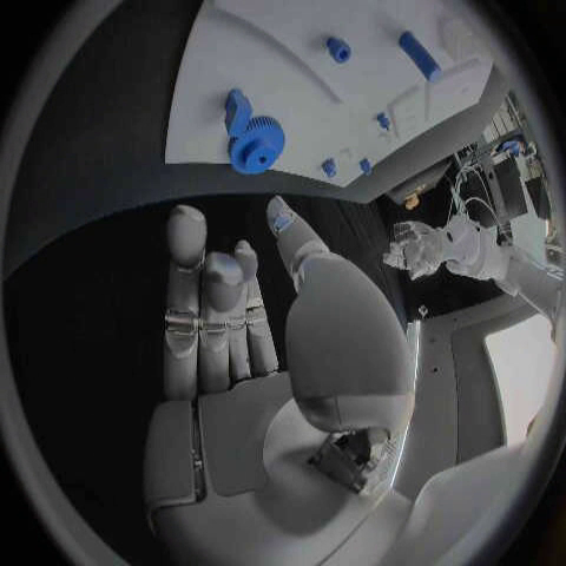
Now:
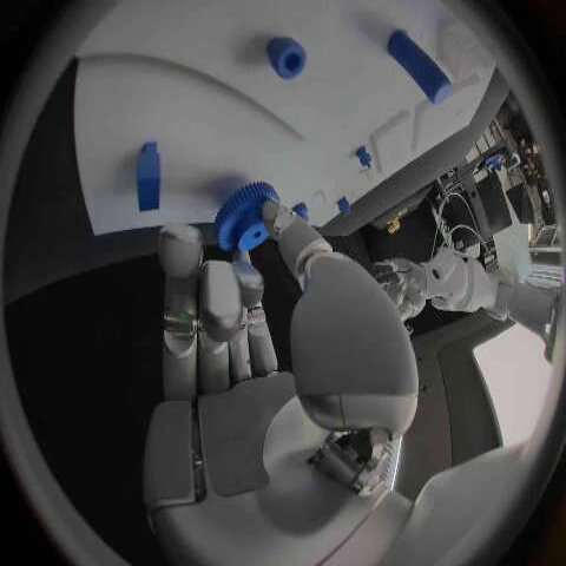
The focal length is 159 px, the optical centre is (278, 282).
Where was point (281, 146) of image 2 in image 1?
[322, 107]
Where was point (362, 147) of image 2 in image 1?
[382, 113]
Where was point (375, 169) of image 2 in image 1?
[393, 134]
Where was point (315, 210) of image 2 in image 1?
[342, 167]
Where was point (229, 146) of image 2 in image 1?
[288, 102]
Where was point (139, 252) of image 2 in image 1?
[193, 190]
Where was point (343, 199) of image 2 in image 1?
[365, 161]
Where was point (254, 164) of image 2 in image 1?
[302, 118]
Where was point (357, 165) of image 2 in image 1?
[378, 128]
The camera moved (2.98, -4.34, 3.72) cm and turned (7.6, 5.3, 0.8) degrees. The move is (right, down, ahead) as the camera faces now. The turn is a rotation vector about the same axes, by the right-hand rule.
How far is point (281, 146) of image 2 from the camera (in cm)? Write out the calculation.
Same point in image 1: (322, 107)
Lens distortion: too large to triangulate
Depth ≈ 11.0 cm
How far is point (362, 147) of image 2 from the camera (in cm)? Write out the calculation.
Same point in image 1: (382, 113)
Lens distortion: too large to triangulate
Depth ≈ 14.0 cm
